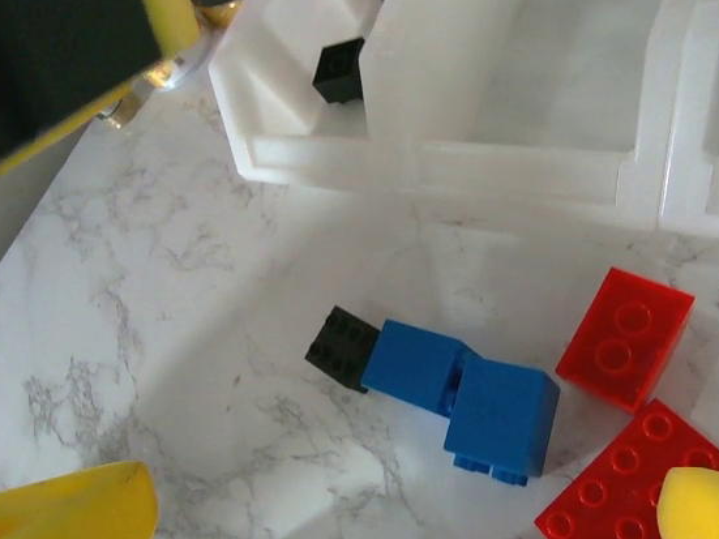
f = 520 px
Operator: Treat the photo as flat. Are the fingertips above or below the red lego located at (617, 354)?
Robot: In the photo, the fingertips are below the red lego located at (617, 354).
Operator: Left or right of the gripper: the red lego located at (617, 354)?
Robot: Should be right.
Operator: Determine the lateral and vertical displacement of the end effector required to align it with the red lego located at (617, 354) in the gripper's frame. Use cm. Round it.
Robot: Shift 8 centimetres to the right and 3 centimetres down.
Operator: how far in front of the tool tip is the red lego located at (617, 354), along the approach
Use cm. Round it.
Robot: I'd say 9 centimetres.
